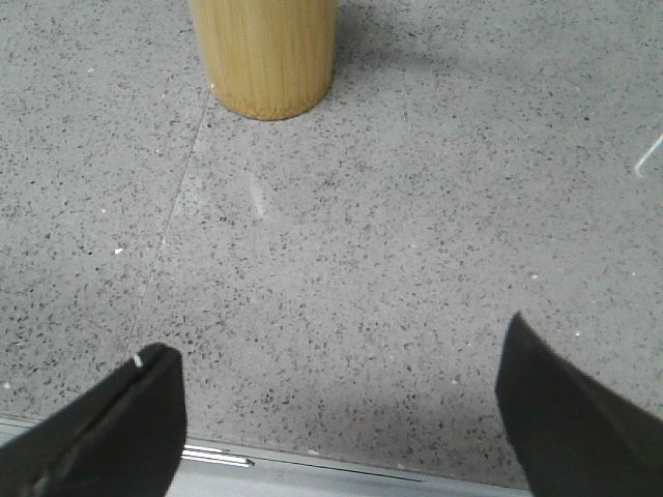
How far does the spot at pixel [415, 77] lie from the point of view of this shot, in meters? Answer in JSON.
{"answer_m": 0.335}
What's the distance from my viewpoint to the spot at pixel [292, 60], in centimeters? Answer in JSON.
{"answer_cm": 27.6}
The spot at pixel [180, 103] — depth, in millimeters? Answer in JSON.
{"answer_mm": 320}
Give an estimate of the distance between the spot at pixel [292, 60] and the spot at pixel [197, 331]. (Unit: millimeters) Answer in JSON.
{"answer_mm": 151}
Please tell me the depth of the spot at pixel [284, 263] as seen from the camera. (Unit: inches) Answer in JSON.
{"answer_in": 10.7}
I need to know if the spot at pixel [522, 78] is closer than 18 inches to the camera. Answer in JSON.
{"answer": true}
